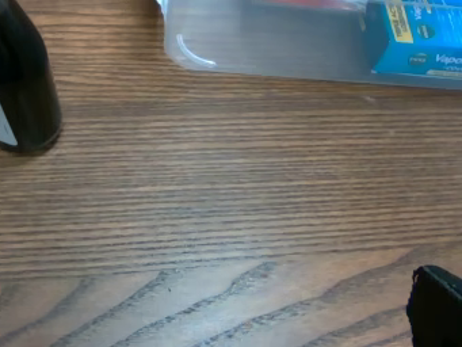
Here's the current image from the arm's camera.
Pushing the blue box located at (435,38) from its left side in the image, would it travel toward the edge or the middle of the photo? the edge
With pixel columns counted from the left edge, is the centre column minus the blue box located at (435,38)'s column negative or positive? negative
